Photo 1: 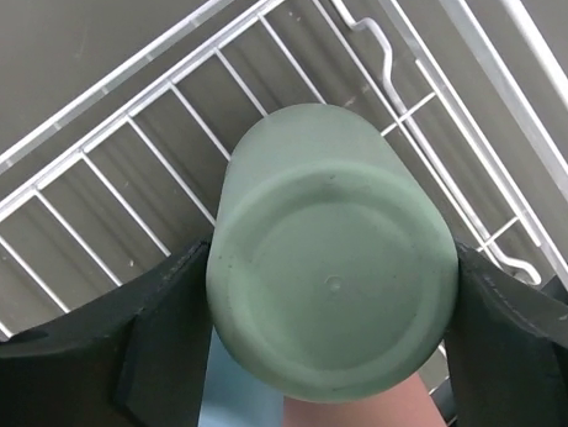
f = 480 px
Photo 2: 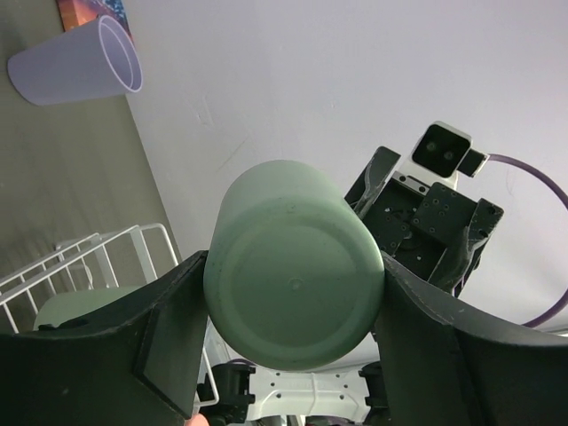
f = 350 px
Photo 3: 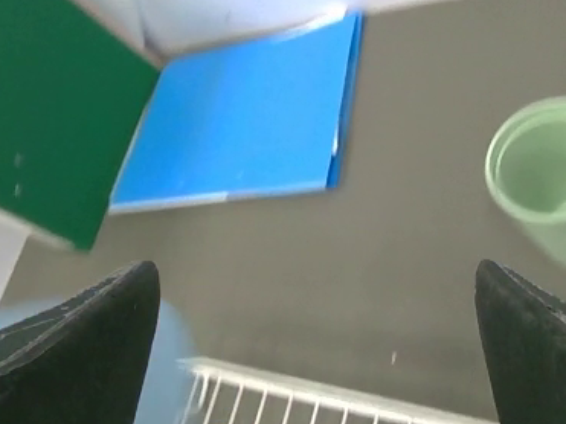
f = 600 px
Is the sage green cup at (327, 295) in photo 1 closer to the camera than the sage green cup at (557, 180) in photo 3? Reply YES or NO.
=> YES.
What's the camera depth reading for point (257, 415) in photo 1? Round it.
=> 15 cm.
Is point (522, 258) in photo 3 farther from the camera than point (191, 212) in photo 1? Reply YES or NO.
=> YES.
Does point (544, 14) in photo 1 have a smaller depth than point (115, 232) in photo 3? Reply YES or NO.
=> YES.
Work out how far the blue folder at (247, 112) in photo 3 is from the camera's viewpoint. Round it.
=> 72 cm.
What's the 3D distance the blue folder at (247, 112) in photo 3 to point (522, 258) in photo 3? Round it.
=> 38 cm.
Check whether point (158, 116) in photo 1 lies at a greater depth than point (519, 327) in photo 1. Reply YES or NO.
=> YES.
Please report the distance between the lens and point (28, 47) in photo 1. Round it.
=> 26 cm.
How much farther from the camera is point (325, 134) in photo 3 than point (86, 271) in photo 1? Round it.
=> 35 cm.
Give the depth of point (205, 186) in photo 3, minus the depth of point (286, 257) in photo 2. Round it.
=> 59 cm.
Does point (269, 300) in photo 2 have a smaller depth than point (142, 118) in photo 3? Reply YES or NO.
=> YES.
